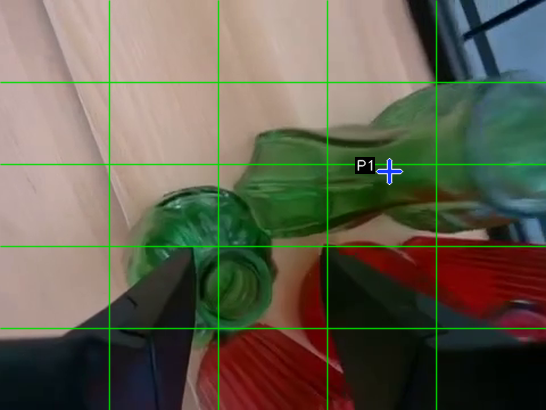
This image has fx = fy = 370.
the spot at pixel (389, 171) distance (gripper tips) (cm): 6.6
